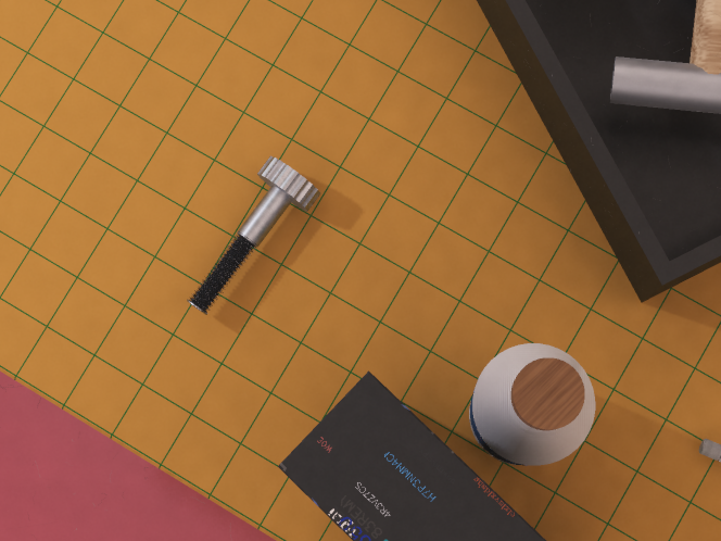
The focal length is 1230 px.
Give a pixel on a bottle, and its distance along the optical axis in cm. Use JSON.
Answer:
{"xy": [532, 404], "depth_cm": 51.2}

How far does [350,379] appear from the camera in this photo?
29.54 inches

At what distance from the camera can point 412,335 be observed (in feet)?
2.467

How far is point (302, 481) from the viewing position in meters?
0.541

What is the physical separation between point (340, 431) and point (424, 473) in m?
0.041

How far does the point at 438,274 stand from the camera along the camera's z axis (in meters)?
0.756

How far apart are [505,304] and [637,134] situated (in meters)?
0.134

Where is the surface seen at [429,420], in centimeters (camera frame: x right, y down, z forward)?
(4.2, 9.1, 74.3)

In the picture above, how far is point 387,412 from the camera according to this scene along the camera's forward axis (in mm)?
543

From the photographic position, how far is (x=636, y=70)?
2.298 ft

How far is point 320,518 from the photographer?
73.9cm

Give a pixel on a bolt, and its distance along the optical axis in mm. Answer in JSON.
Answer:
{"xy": [257, 225], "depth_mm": 742}

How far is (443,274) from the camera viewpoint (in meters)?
0.756

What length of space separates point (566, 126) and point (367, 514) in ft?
0.921

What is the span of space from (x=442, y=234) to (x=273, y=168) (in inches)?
4.41

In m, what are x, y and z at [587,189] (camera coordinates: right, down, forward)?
(0.136, -0.048, 0.735)

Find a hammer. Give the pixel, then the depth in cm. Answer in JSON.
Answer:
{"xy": [713, 63], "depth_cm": 69.6}
